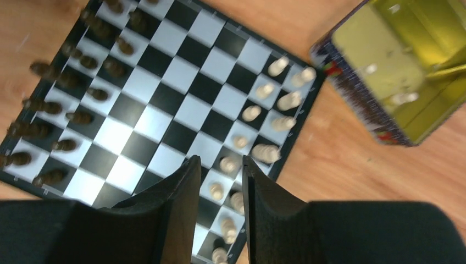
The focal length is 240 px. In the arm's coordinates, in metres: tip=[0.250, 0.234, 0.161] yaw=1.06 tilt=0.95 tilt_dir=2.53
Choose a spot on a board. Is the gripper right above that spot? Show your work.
Board: at (167, 118)
Spot straight below the gripper: (210, 156)
Offset right in the image: about -0.049 m
Offset up in the image: about 0.042 m
Image right, in the arm's axes = (cos(yaw), sin(yaw)) = (cos(1.06), sin(1.06)) = (0.489, 0.872)
Image up, in the arm's axes = (-sin(yaw), cos(yaw)) = (-0.872, 0.489)
Move = offset right * image right + offset up * image up = -0.049 * (0.489, 0.872) + 0.042 * (-0.872, 0.489) = (-0.061, -0.022) m
Goal = tip + move = (0.250, 0.234) + (-0.061, -0.022) = (0.189, 0.212) m
Length of the move = sqrt((-0.061)^2 + (-0.022)^2) = 0.065 m
Lined up (within 0.02 m)? 0.065 >= 0.02, so no
